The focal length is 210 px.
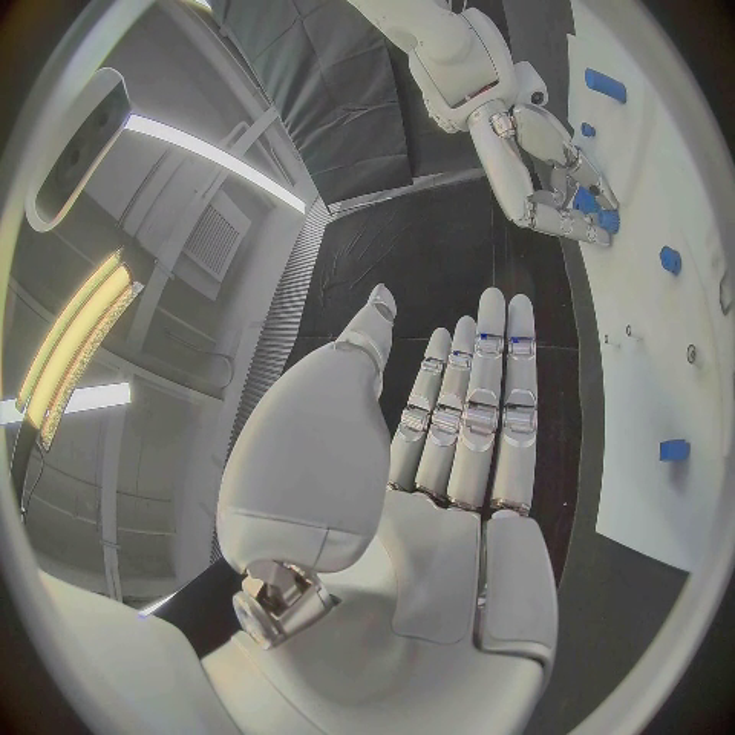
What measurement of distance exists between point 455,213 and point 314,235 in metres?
1.058

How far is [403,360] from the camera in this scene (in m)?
0.791

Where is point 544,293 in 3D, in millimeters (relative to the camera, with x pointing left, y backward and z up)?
(-610, -569, 213)

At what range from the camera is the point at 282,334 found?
4.147ft

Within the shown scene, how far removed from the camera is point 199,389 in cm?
128.3

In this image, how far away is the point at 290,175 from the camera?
2.065 metres

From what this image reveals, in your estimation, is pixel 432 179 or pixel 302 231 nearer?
pixel 432 179

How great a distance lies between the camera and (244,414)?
4.039ft

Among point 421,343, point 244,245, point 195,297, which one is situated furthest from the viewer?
point 244,245

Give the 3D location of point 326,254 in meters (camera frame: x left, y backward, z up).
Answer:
(0.292, -1.273, 0.596)

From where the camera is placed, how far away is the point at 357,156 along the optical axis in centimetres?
96.6

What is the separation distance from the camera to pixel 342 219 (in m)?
1.324

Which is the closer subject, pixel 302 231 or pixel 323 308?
pixel 323 308

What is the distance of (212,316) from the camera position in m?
1.501

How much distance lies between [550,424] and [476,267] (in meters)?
0.536

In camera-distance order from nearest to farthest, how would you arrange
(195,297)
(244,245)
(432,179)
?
(432,179), (195,297), (244,245)

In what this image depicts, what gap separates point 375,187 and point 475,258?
30.61 inches

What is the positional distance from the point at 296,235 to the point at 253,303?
0.613 meters

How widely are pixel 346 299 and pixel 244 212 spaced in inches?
66.83

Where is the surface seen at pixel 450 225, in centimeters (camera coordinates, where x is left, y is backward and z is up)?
(-37.2, -85.1, 53.6)

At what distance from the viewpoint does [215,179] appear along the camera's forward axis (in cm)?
119.8

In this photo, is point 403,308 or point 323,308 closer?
point 403,308

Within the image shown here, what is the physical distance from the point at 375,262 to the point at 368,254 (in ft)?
0.275
